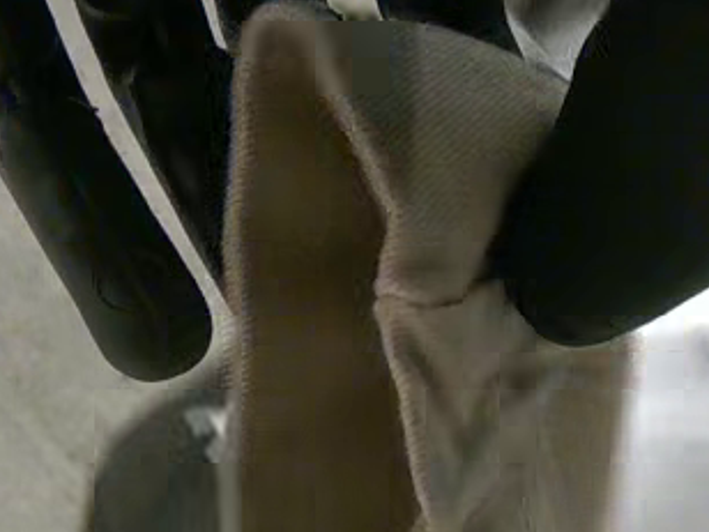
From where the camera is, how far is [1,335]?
0.81m

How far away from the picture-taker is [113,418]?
0.85m

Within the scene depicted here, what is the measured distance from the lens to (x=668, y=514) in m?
0.42

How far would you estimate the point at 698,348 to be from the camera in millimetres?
540

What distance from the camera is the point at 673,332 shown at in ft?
1.89

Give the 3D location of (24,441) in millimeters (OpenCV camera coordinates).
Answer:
(-295, 157, 806)

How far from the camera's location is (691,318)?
0.58 m

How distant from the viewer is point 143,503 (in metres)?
0.25

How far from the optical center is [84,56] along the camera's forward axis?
2.944 ft

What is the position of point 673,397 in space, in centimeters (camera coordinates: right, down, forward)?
(18.4, 7.6, 50.9)

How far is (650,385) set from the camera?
0.54m
